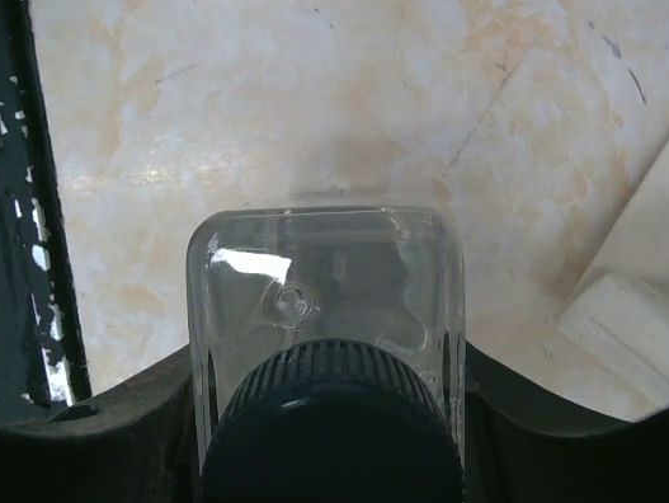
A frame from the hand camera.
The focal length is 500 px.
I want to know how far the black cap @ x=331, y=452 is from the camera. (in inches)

2.7 in

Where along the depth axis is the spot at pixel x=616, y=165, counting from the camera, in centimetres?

24.2 cm

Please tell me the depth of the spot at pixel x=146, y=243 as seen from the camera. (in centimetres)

23.6 cm

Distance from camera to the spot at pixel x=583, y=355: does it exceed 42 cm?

no

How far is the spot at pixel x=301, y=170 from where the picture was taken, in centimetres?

23.5 cm

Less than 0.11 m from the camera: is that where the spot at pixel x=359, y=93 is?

no

